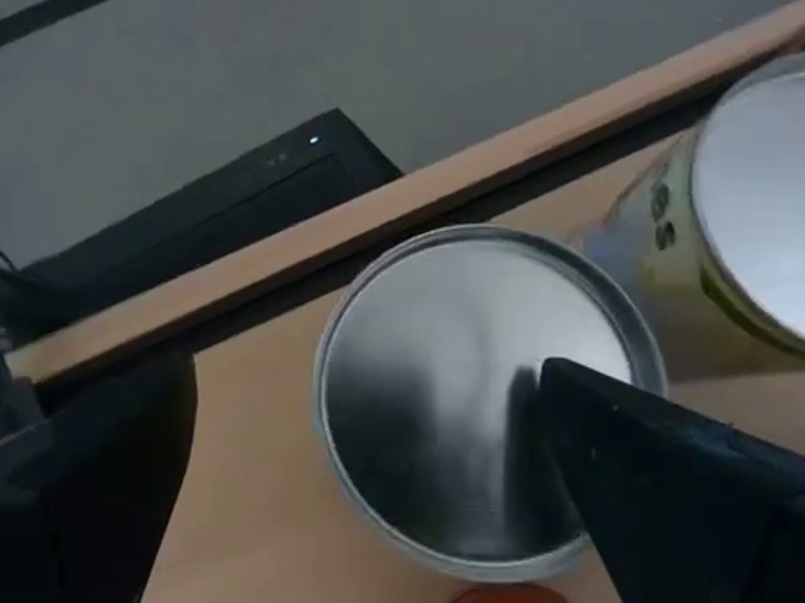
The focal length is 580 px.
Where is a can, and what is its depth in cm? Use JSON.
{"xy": [740, 238], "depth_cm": 11.4}
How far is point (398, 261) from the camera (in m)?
0.12
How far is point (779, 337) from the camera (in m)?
0.11
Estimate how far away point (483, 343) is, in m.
0.11
